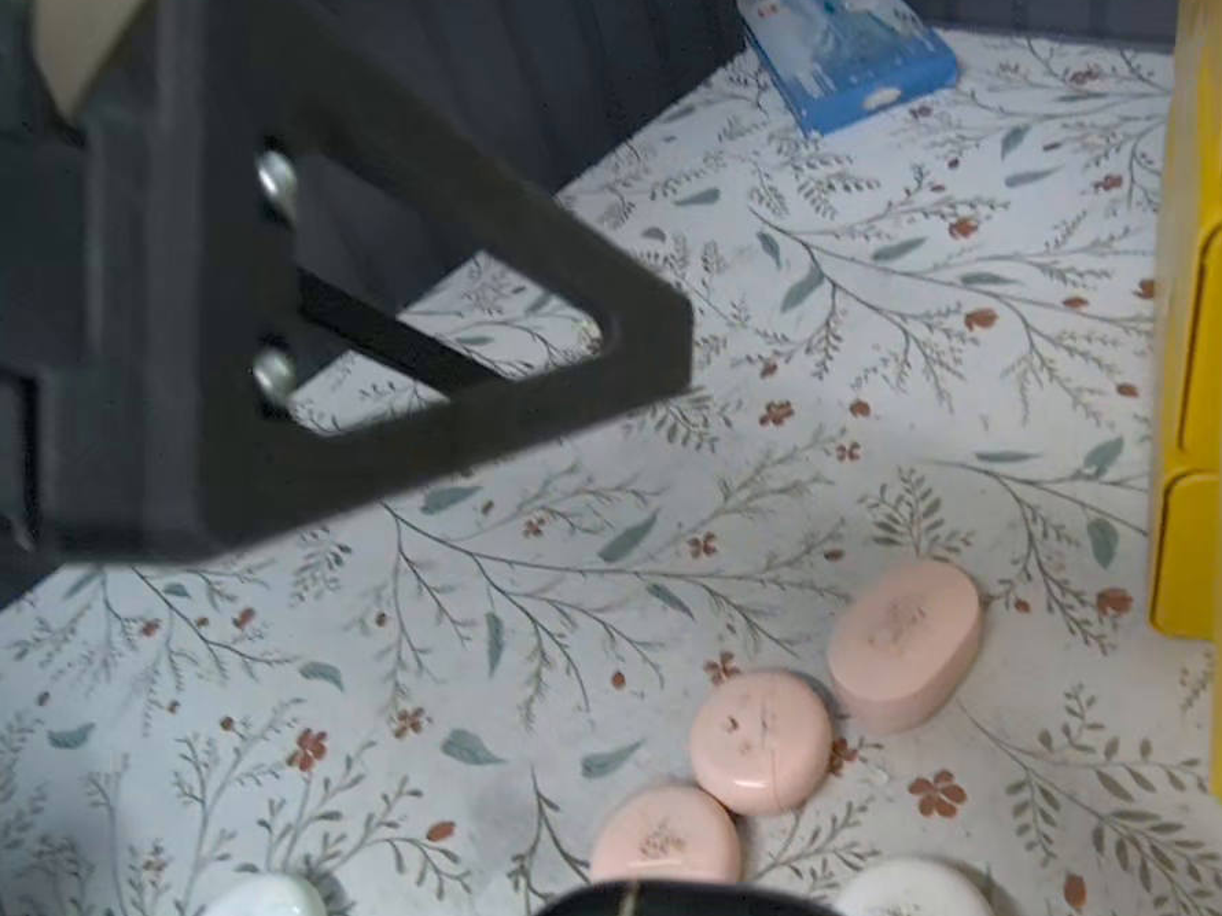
the pink case at <905, 637> measured width	5.9 centimetres
the pink case at <905, 637> depth (from camera)	31.0 centimetres
